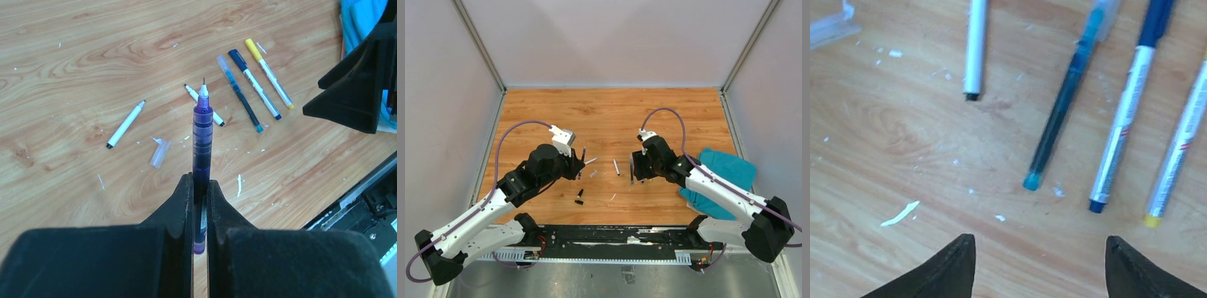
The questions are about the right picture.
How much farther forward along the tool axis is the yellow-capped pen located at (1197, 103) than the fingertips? Looks like 9.7 cm.
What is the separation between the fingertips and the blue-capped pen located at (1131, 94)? Close to 12.0 cm.
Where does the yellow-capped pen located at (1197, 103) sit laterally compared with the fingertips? 9.2 cm to the right.
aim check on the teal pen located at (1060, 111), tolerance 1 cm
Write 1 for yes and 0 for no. 0
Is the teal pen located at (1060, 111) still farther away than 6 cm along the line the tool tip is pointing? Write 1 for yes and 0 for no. 1
